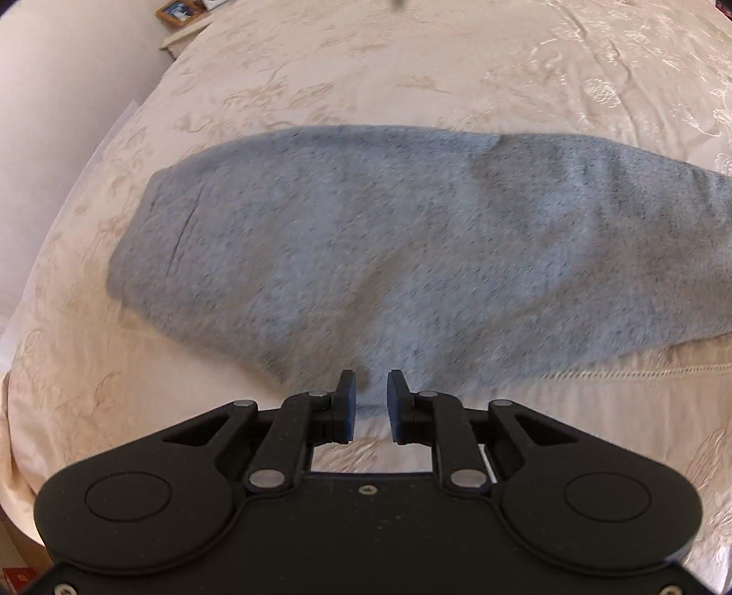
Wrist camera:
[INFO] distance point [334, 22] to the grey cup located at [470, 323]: can't see any grey cup
